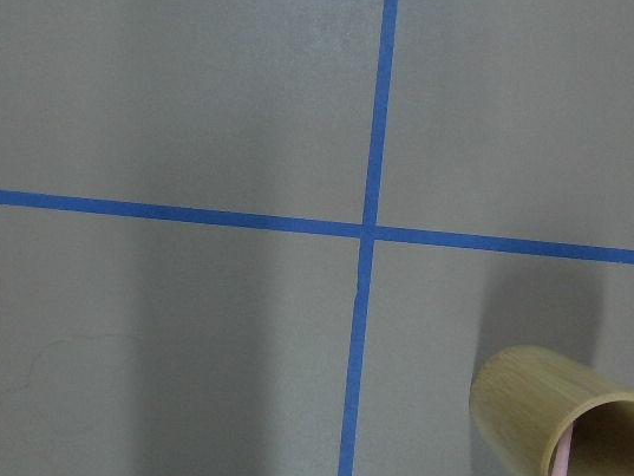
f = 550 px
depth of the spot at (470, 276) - 385 mm
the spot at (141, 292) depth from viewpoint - 390 mm
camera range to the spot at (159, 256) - 389 mm
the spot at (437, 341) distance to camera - 385 mm
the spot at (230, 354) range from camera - 388 mm
